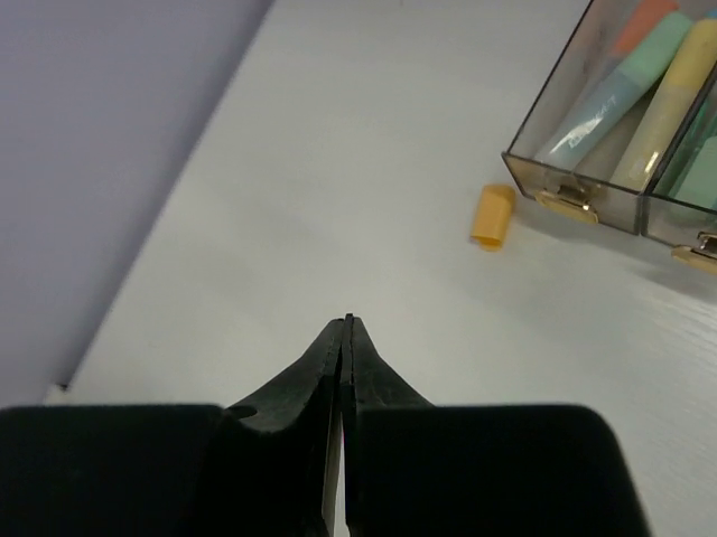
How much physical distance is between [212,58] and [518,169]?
41.0 centimetres

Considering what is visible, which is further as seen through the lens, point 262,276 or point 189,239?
point 189,239

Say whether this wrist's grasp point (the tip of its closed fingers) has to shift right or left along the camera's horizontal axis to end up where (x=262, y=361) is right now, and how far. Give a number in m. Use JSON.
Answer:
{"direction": "left", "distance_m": 0.081}

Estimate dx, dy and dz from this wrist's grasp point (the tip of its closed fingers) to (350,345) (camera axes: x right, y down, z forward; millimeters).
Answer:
(2, 0, -33)

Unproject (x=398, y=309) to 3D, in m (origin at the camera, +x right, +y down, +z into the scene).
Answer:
(0.028, 0.029, 0.338)

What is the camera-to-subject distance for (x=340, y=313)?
362 millimetres

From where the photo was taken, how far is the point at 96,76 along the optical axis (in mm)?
439

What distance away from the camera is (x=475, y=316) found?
0.31 m

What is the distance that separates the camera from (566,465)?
3.1cm

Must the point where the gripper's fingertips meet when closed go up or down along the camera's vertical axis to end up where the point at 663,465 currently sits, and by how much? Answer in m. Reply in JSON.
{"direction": "down", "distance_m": 0.086}

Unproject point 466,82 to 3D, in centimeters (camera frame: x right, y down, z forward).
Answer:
(8.6, -15.5, 36.0)

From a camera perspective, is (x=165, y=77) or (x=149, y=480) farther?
(x=165, y=77)

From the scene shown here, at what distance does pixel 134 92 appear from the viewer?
47.0 cm

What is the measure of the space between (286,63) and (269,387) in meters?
0.47

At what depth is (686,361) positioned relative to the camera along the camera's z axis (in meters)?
0.24

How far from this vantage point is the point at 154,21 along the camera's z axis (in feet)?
1.49

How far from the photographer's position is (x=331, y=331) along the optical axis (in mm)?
131

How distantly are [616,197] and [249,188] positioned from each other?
0.34 metres

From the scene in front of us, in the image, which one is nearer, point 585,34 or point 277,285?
point 585,34

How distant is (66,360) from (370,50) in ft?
1.68

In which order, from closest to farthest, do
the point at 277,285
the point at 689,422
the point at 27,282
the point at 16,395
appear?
1. the point at 689,422
2. the point at 277,285
3. the point at 27,282
4. the point at 16,395

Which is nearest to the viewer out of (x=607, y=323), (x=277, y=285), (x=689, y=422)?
(x=689, y=422)

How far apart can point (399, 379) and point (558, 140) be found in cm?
24.1

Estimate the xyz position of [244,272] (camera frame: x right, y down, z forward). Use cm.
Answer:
(-11.2, 0.1, 42.9)

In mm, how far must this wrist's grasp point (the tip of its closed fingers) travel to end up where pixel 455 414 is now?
116

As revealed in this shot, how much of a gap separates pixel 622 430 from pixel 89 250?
54.4 centimetres

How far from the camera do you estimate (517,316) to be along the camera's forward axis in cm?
29.3
